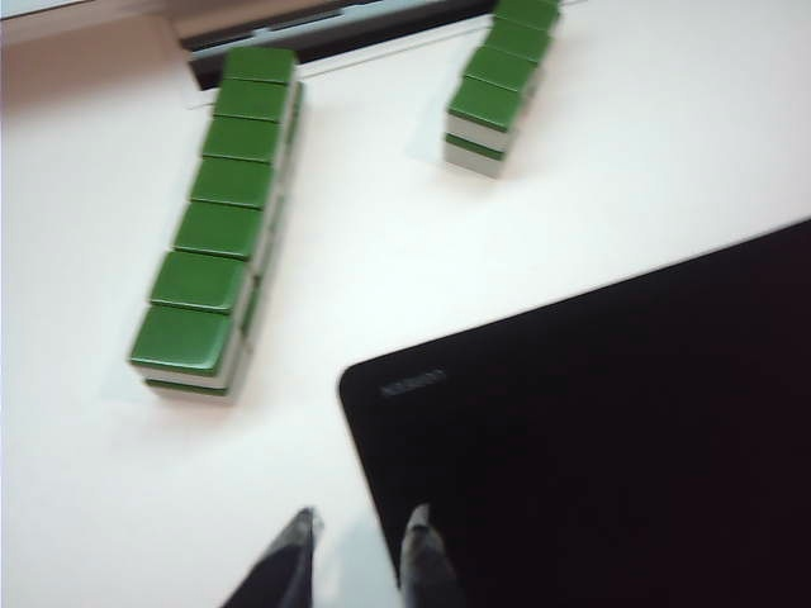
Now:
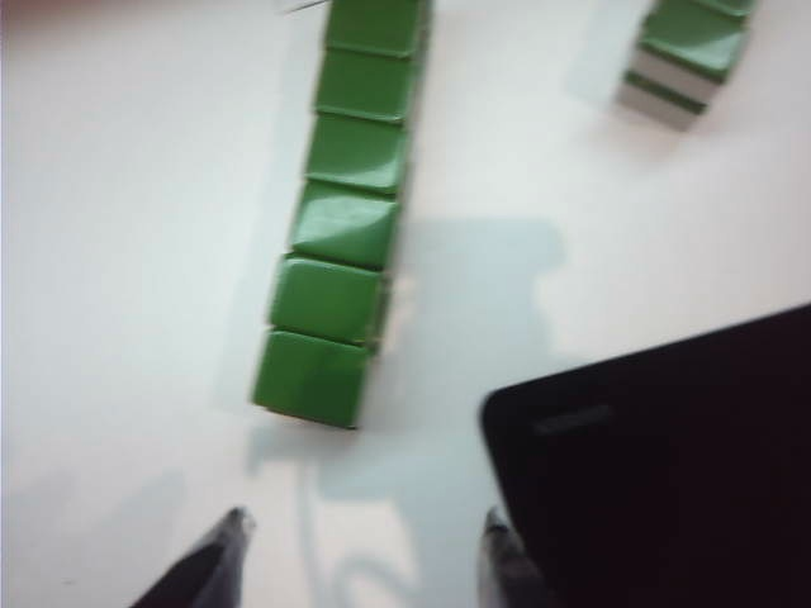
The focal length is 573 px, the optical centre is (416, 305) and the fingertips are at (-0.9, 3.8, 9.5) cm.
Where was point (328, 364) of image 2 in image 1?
[199, 326]
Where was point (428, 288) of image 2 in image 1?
[297, 293]
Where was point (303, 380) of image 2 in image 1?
[177, 339]
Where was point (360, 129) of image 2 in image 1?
[236, 166]
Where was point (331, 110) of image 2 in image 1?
[214, 155]
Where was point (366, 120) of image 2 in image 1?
[242, 160]
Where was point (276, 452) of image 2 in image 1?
[154, 433]
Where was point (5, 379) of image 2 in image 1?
out of view
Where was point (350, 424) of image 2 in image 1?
[219, 381]
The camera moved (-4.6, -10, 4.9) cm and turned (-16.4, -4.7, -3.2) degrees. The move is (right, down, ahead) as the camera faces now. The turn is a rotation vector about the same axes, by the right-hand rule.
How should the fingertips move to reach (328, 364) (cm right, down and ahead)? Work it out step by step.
In image 1: (199, 326)
Lens distortion: small
Corrected for the turn = (199, 326) rotated by (16.4, 4.7, 3.2) degrees = (249, 150)
Parallax in y = 150 − 364 = -214 px
Pixels from centre = 150 − 305 = -155 px
Depth = (focal length × move down − pixels from centre × move ahead) / parallax = (573 × (-10) − (-155) × 4.9) / (-214) = (-5730 − (-759.5)) / (-214) = -4970.5 / (-214) = 23.2 cm
Right of the camera = (x − centre x) × depth / focal length = (328 − 416) × 23.2 / 573 = -3.6 cm
Down from the camera = (y − centre y) × depth / focal length = (364 − 305) × 23.2 / 573 = 2.4 cm
From the fingertips = (right, down, depth) − fingertips = (-3.6, 2.4, 23.2) − (-0.9, 3.8, 9.5) = (-2.7, -1.4, 13.7) cm
If I closed now, would that point be between the fingertips? no
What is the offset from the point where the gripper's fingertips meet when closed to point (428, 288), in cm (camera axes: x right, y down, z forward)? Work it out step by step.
In image 1: (297, 293)
Lens distortion: small
Corrected for the turn = (297, 293) rotated by (16.4, 4.7, 3.2) degrees = (347, 119)
Parallax in y = 119 − 288 = -169 px
Pixels from centre = 119 − 305 = -186 px
Depth = (focal length × move down − pixels from centre × move ahead) / parallax = (573 × (-10) − (-186) × 4.9) / (-169) = (-5730 − (-911.4)) / (-169) = -4818.6 / (-169) = 28.5 cm
Right of the camera = (x − centre x) × depth / focal length = (428 − 416) × 28.5 / 573 = 0.6 cm
Down from the camera = (y − centre y) × depth / focal length = (288 − 305) × 28.5 / 573 = -0.8 cm
From the fingertips = (right, down, depth) − fingertips = (0.6, -0.8, 28.5) − (-0.9, 3.8, 9.5) = (1.5, -4.6, 19.0) cm
If I closed now, would that point be between the fingertips? no
